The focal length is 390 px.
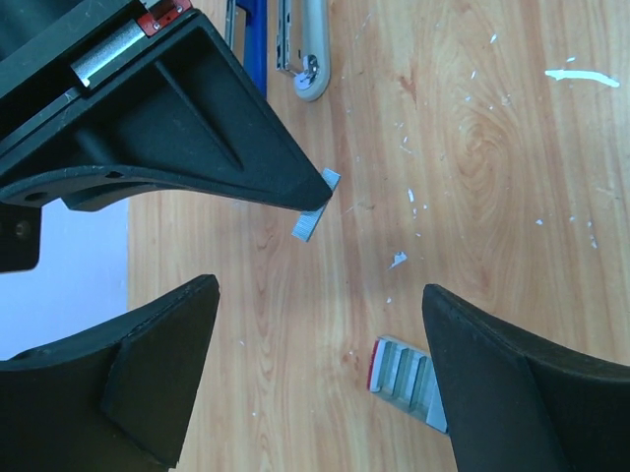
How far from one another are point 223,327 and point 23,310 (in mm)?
297

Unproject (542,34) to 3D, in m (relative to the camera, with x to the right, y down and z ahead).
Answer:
(0.117, -0.108, 0.200)

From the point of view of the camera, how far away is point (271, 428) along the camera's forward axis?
332mm

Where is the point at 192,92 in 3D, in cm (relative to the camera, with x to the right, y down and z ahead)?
(-5.0, -5.6, 14.7)

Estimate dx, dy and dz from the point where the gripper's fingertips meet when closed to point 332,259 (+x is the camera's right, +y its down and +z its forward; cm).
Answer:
(0.9, -0.4, 14.5)

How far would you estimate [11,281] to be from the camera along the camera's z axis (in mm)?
481

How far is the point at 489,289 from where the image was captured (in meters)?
0.211

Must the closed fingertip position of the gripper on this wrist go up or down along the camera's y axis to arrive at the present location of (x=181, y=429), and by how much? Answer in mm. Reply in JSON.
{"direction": "down", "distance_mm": 38}

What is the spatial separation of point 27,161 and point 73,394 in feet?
0.364

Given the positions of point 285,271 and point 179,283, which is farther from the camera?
point 179,283

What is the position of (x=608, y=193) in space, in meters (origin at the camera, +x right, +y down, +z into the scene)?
(0.133, -0.021, 0.176)

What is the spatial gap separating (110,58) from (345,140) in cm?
18.3

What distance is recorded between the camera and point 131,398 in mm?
84

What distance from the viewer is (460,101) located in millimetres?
230

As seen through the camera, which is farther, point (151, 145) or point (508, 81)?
point (508, 81)

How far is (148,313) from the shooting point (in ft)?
0.334

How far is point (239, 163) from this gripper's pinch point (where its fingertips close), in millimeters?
57

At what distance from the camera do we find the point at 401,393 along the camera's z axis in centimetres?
23.8

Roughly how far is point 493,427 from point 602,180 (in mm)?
148

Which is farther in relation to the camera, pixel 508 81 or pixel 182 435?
pixel 508 81

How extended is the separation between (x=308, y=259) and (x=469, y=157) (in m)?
0.145

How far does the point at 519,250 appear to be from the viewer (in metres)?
0.202

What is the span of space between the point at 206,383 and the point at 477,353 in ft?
1.226

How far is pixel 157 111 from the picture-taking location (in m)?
0.147

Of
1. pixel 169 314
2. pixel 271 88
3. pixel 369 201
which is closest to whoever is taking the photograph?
pixel 169 314

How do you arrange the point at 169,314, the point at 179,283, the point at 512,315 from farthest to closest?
the point at 179,283, the point at 512,315, the point at 169,314

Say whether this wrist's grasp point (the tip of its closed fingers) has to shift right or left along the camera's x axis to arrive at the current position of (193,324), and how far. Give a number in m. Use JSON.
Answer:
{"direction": "left", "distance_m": 0.040}
